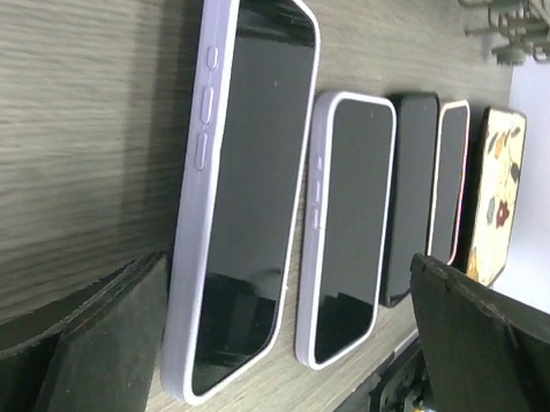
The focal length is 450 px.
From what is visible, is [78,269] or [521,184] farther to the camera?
[521,184]

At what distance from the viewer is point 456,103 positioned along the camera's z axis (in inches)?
14.21

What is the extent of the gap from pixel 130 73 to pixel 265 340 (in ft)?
0.39

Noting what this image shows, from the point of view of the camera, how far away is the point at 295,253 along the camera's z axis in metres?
0.23

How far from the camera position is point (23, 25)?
118 millimetres

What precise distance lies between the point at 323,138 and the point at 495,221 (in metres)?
0.42

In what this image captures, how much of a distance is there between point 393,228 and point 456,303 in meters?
0.20

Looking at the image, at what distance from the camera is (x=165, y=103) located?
15.5cm

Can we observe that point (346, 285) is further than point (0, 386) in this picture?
Yes

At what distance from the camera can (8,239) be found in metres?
0.12

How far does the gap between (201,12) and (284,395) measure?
0.19 m

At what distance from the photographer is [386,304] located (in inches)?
12.40

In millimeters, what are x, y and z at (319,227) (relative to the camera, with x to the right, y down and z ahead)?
(23, 11, 226)

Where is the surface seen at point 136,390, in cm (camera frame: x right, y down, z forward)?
(-3.6, 4.9, 12.1)

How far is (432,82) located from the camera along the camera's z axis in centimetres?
34.3

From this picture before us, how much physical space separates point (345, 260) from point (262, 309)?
77 millimetres

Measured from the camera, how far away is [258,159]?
0.557ft

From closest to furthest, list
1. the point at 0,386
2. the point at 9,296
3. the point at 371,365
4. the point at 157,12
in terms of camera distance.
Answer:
the point at 0,386 → the point at 9,296 → the point at 157,12 → the point at 371,365

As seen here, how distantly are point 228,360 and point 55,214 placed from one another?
0.276ft

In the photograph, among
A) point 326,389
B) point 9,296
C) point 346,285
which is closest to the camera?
point 9,296

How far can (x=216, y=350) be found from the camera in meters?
0.17

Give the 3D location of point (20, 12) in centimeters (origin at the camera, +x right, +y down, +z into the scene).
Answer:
(-6.4, -4.9, 11.7)

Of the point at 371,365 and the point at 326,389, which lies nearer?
the point at 326,389
